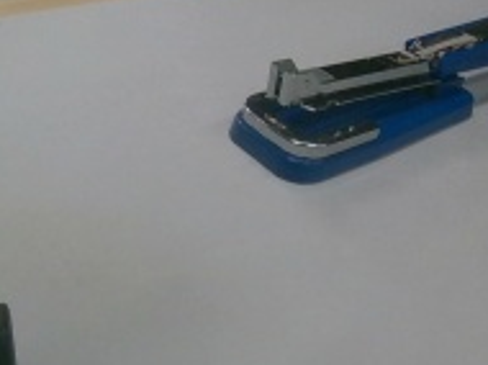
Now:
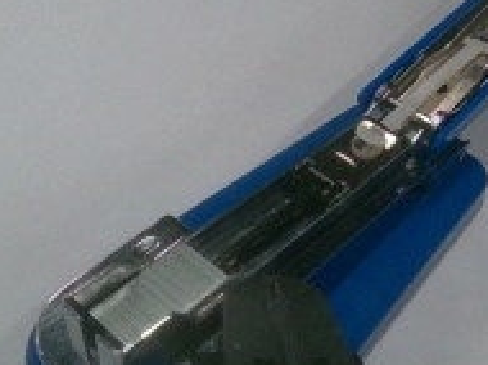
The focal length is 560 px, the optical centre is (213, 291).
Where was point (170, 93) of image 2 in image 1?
[305, 56]
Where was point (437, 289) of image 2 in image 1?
[436, 140]
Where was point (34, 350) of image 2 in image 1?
[242, 113]
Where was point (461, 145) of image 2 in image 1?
[458, 78]
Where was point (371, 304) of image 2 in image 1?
[399, 127]
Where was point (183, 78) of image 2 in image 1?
[313, 51]
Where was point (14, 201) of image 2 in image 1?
[224, 81]
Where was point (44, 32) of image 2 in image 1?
[237, 24]
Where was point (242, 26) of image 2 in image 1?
[348, 35]
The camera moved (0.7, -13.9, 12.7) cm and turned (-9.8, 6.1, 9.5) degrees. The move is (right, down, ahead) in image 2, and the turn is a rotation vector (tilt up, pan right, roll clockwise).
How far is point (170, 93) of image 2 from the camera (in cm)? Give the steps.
Match in image 1: (305, 56)
Lens distortion: small
Without the rotation = (305, 56) rotated by (9.8, -6.1, -9.5) degrees = (199, -72)
Disparity in y = -72 - 93 = -165 px
Pixels from centre = -72 - 291 = -363 px
Depth = (focal length · move down - pixels from centre · move ahead) / disparity = (560 · (-13.9) - (-363) · 12.7) / (-165) = (-7784 - (-4610.1)) / (-165) = -3173.9 / (-165) = 19.2 cm
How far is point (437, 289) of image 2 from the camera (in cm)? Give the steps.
Match in image 1: (436, 140)
Lens distortion: small
Without the rotation = (436, 140) rotated by (9.8, -6.1, -9.5) degrees = (346, 7)
Disparity in y = 7 - 289 = -282 px
Pixels from centre = 7 - 291 = -284 px
Depth = (focal length · move down - pixels from centre · move ahead) / disparity = (560 · (-13.9) - (-284) · 12.7) / (-282) = (-7784 - (-3606.8)) / (-282) = -4177.2 / (-282) = 14.8 cm
